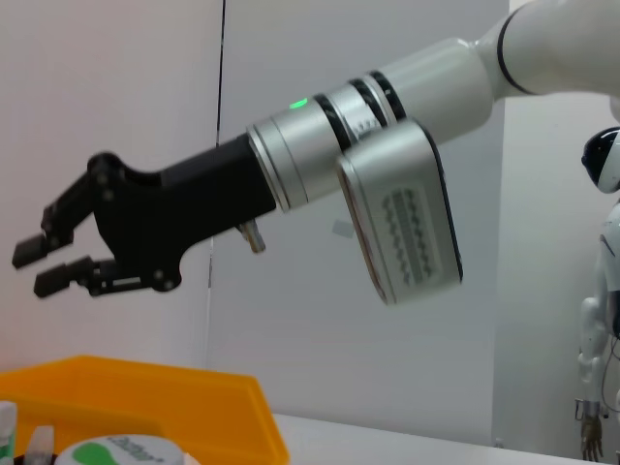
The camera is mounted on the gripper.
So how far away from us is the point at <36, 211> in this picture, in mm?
545 millimetres
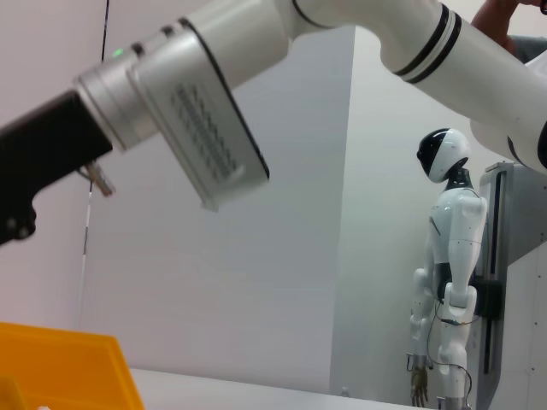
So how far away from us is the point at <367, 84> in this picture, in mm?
2498 millimetres
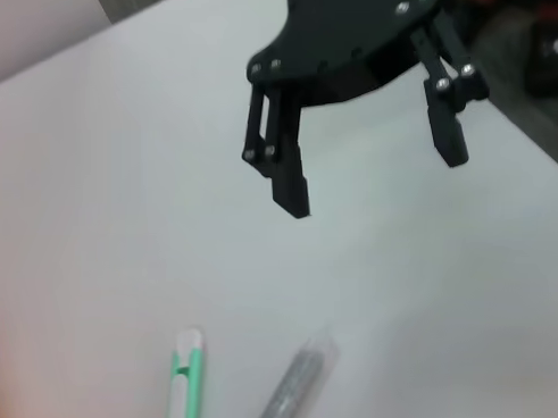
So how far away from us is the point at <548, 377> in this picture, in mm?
323 millimetres
